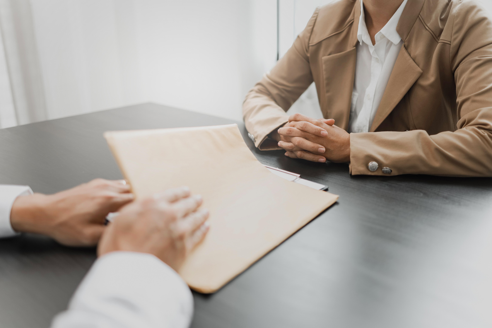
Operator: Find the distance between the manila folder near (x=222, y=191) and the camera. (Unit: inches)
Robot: About 19.9 in.
